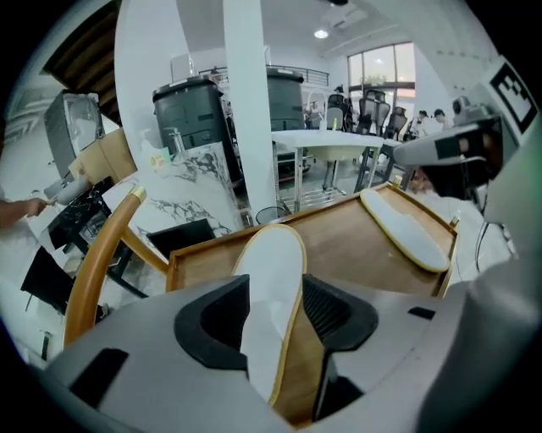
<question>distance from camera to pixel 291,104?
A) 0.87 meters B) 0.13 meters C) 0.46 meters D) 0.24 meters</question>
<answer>A</answer>
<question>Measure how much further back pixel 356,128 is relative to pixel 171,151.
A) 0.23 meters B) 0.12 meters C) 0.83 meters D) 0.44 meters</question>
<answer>C</answer>
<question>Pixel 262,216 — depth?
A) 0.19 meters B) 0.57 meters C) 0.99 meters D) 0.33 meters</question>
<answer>C</answer>
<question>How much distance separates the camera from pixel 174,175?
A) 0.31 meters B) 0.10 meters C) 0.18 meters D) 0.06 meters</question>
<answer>A</answer>
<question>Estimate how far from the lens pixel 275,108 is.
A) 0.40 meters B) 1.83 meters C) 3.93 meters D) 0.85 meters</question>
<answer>D</answer>
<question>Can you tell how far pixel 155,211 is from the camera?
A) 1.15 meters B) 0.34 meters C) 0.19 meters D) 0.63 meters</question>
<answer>B</answer>
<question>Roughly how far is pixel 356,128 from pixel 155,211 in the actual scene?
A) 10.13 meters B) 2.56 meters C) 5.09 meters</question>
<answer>B</answer>
